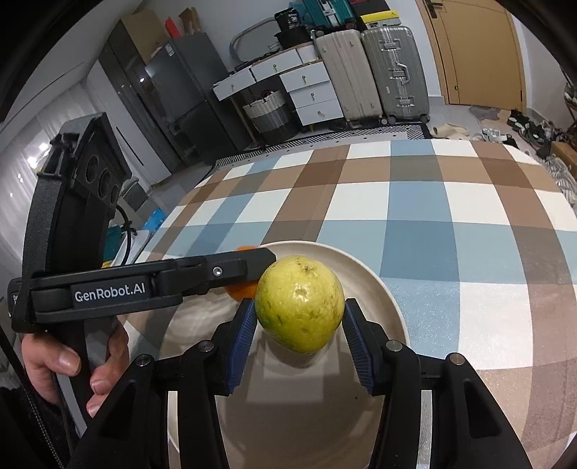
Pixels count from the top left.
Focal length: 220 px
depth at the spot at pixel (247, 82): 1322 millimetres
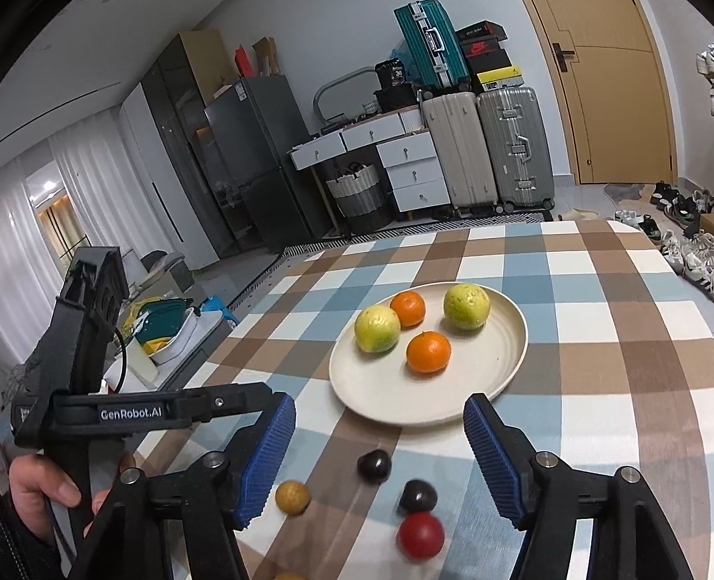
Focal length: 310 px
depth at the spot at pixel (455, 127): 1504 millimetres
